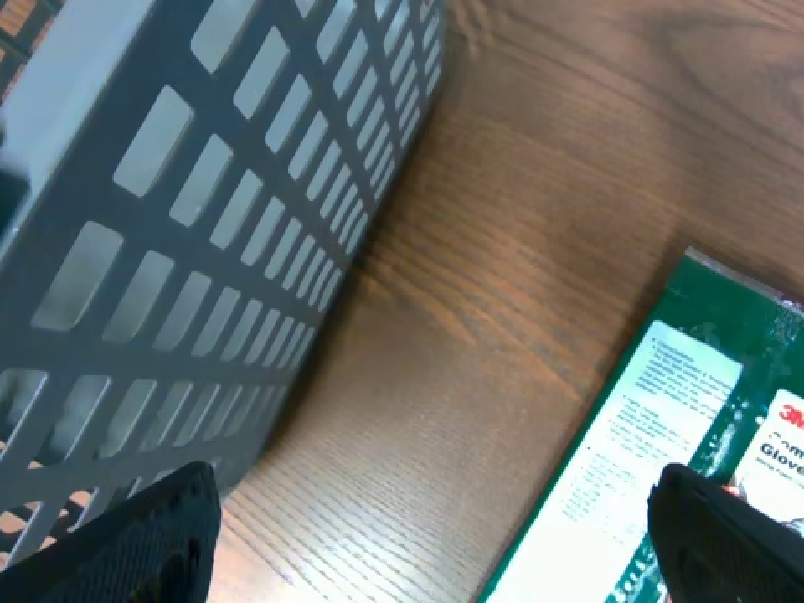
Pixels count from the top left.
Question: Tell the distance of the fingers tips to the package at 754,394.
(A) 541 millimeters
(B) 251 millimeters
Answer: B

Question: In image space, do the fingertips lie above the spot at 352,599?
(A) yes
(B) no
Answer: A

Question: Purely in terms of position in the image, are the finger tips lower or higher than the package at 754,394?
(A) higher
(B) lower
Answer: B

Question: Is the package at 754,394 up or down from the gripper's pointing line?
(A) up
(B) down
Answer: B

